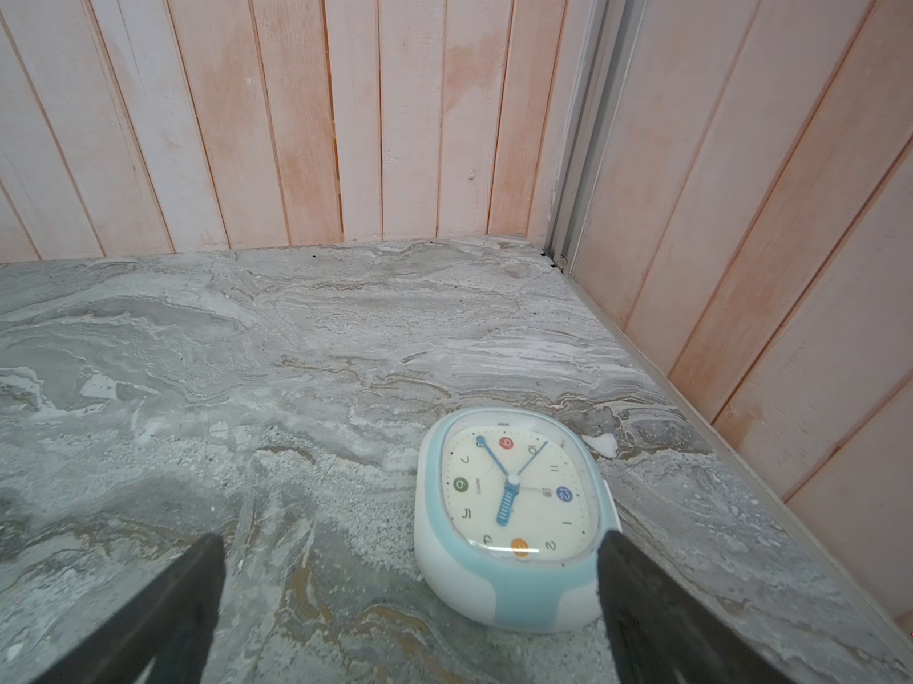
Q: Is the pale blue clock near (x=516, y=514) sitting left or right of the fingertips?
A: right
Q: Would a 130 mm advance of the TCP along its approach vector fall short of the pale blue clock near (x=516, y=514)?
A: no
